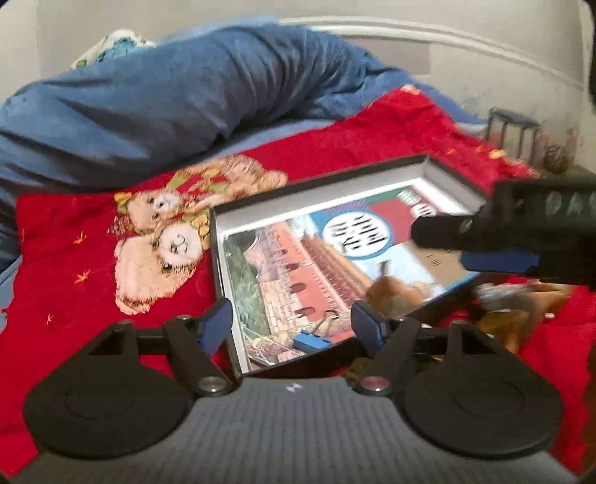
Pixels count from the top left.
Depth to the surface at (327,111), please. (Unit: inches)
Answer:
27.8 in
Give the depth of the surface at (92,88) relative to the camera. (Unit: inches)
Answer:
14.9 in
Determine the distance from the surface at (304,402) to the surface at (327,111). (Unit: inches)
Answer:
30.0 in
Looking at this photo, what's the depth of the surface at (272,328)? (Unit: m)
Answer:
0.224 m
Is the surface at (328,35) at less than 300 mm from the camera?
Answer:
no
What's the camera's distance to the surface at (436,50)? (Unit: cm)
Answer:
101.0 cm
